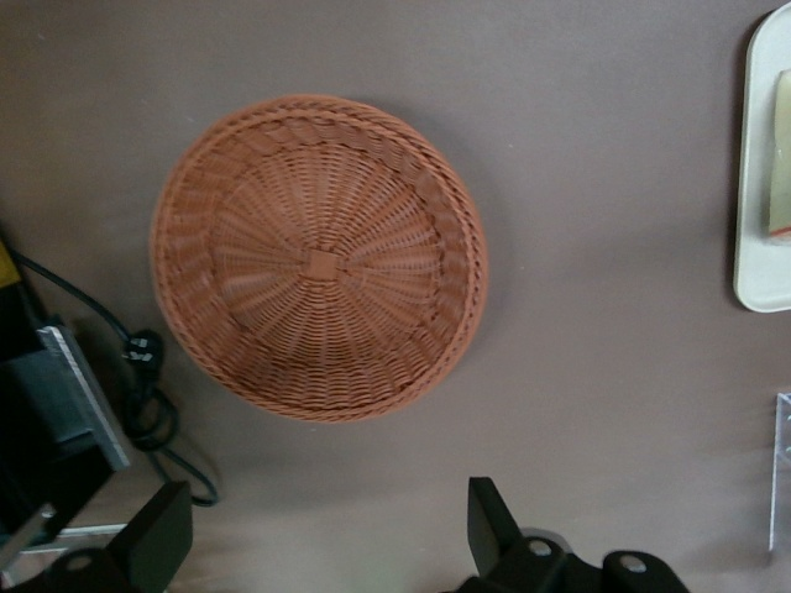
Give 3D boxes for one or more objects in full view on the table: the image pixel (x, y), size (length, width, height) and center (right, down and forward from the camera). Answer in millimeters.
- brown wicker basket: [319, 258], [275, 273, 56], [-63, -29, 434] mm

